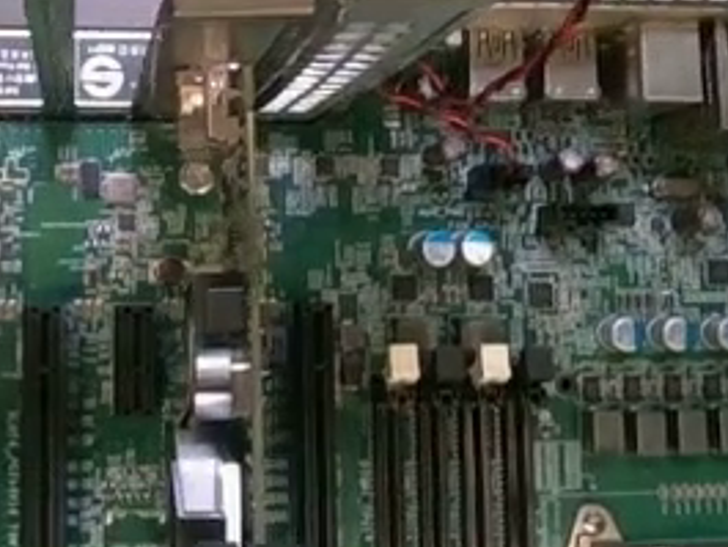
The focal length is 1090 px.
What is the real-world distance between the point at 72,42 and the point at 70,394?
0.097 m

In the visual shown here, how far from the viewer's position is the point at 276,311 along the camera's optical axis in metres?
0.257

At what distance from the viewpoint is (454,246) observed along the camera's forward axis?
0.262 metres

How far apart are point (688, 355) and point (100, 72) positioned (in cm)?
16.1

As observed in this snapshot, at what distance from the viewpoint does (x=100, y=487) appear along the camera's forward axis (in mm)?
246

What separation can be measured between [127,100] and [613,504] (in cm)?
14.9

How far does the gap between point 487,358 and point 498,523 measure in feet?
0.140

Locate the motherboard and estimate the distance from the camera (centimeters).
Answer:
(660, 287), 28.3 centimeters

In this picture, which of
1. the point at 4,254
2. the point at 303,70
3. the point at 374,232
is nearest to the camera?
the point at 303,70

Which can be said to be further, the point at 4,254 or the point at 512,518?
the point at 512,518

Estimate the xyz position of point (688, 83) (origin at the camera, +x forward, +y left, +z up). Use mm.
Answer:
(255, -71, 43)

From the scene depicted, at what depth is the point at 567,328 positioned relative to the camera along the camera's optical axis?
276mm

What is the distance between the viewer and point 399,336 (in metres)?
0.262

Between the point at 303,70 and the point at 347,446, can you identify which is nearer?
the point at 303,70

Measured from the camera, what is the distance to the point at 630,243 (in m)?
0.281

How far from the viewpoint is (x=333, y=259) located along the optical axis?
262 mm

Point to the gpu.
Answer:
(251, 397)

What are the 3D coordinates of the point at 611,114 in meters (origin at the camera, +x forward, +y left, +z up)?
(0.276, -0.059, 0.039)

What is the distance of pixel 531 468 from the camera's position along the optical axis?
0.882ft
